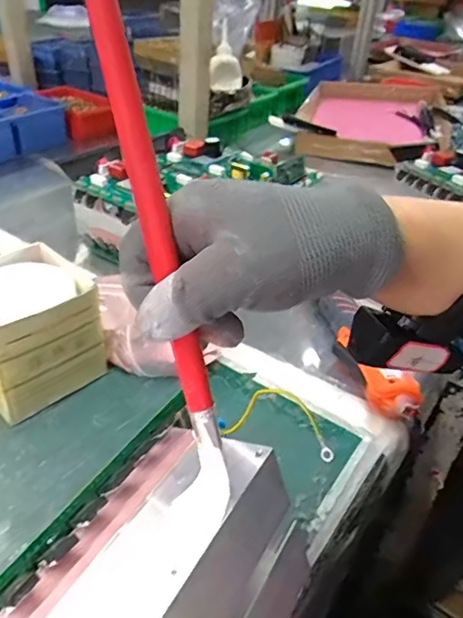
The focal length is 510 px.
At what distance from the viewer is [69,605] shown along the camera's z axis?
0.251m

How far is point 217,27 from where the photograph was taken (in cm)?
99.8

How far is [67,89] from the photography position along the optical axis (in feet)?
3.652

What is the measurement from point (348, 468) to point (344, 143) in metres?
0.770

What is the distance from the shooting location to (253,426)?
48.0 cm

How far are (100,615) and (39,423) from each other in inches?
10.72

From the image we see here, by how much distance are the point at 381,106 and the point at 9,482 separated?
3.752 ft

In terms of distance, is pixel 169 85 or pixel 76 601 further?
pixel 169 85

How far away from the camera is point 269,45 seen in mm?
1361

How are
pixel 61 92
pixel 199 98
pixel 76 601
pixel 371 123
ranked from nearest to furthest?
pixel 76 601 < pixel 199 98 < pixel 61 92 < pixel 371 123

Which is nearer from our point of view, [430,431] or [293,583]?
[293,583]

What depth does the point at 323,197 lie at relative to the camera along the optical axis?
98.4cm

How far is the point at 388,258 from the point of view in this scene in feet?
0.745

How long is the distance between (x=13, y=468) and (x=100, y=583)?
0.224 meters

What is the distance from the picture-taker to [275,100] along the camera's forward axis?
121.3cm

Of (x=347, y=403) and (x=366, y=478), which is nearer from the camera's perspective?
(x=366, y=478)

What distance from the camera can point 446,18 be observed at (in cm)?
224.7

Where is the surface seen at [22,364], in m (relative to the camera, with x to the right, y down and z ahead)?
(-0.179, 0.047, 0.450)

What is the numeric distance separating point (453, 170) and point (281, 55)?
2.708ft

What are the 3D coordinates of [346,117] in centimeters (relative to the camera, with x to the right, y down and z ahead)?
(30.7, -51.2, 134.3)

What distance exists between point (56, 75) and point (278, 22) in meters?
0.649

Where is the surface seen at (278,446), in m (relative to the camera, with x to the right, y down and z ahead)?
(0.042, 0.122, 0.468)

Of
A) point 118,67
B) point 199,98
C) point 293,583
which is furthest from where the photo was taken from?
point 199,98
